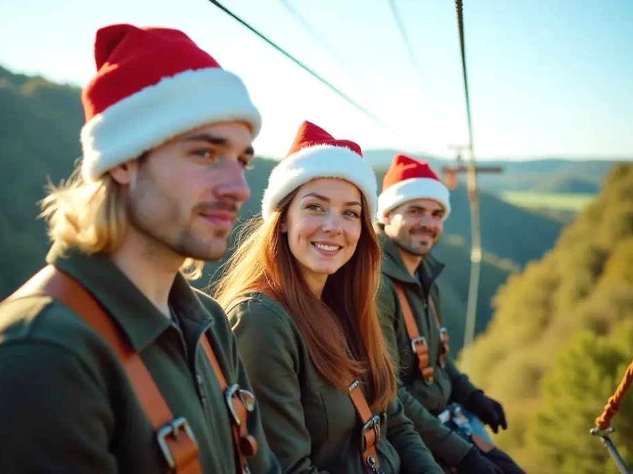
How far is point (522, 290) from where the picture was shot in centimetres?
4600

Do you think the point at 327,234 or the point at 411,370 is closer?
the point at 327,234

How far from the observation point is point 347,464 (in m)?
2.70

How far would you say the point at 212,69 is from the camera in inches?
73.4

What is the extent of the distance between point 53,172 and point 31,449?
65.5m

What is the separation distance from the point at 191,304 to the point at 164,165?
1.50ft

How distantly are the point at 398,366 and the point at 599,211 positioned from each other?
156 ft

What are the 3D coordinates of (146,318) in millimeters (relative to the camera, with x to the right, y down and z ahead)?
(-442, 211, 1596)

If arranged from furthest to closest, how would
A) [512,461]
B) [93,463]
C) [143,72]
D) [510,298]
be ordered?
[510,298] > [512,461] > [143,72] > [93,463]

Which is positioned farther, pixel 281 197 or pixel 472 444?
pixel 472 444

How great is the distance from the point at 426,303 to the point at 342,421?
1796mm

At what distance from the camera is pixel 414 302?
163 inches

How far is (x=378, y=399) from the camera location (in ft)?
9.51

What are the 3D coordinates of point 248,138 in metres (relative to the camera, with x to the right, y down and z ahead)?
(-0.21, -0.31, 1.90)

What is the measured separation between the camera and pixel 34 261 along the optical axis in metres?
49.7

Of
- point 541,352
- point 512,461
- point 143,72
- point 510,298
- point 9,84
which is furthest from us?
point 9,84

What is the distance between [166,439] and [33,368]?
39 cm

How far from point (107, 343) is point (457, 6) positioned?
293cm

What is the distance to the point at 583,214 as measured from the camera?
4776 cm

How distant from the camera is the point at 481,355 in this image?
136ft

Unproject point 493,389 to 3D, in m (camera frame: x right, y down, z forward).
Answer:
(10.35, 8.89, 35.63)

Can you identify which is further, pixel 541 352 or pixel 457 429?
pixel 541 352

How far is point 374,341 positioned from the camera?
10.2 ft
